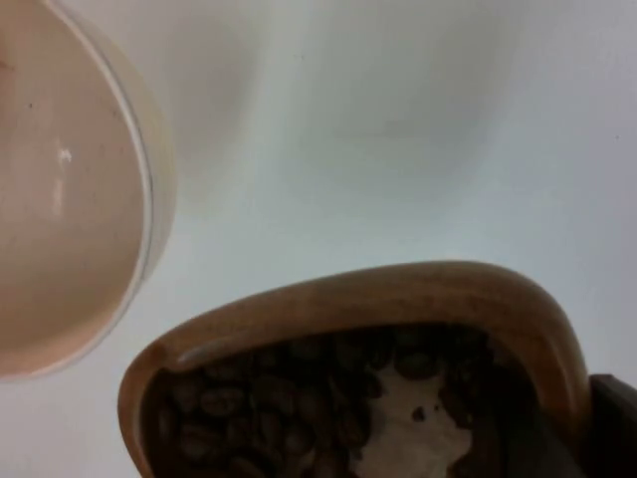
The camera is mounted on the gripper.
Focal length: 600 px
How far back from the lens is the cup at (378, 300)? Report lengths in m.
0.104 m
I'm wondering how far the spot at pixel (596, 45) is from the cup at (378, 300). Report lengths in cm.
25.9 cm
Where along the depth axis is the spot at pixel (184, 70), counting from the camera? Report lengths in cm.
34.3 cm
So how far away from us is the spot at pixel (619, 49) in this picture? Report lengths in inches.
11.8 in
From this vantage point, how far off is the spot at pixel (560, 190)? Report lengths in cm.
31.2 cm
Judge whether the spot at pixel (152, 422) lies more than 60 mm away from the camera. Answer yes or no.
yes
